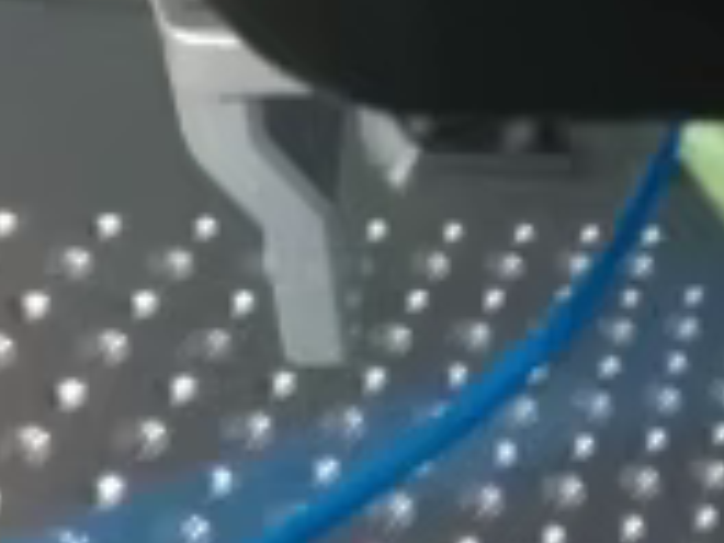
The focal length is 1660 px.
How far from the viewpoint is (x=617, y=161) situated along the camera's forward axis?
0.41m

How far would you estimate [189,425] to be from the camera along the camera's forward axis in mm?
284

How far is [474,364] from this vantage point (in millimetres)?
327

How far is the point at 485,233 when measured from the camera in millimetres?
361

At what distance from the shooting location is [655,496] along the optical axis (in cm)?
32.2

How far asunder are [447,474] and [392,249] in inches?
2.32

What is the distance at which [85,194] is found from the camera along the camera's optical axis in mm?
315

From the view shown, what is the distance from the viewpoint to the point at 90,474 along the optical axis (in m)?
0.27

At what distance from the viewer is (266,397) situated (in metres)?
0.30

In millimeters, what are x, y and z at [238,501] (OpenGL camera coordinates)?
(-20, -38, -276)

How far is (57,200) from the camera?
31.1cm

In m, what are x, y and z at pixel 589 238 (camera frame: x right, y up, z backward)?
(0.052, 0.008, -0.377)

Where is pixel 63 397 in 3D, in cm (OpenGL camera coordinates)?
(-4.9, -2.1, -28.0)
